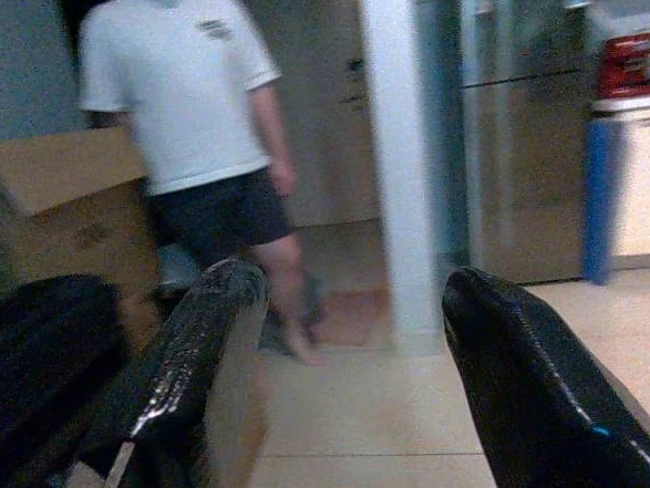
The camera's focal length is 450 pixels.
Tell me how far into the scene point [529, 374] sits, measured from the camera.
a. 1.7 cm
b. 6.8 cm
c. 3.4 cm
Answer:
b
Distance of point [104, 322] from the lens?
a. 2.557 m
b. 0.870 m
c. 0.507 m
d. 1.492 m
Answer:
b
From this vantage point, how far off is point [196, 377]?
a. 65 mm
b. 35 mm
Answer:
a
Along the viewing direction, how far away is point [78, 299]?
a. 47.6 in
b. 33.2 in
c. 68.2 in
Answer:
b
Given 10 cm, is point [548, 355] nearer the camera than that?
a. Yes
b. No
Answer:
a
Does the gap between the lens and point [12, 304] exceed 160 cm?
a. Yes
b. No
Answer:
b
